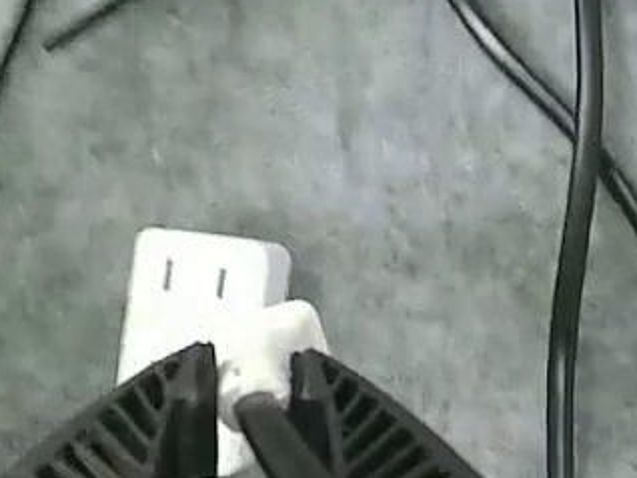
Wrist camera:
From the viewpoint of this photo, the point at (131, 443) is 10.9 cm away.
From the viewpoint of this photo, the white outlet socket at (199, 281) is 20.1 cm away.
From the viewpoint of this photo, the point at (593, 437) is 19.5 cm away.
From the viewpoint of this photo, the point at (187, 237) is 20.5 cm away.
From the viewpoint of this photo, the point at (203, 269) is 20.2 cm away.
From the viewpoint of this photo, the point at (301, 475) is 10.3 cm away.
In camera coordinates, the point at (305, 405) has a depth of 12.0 cm.
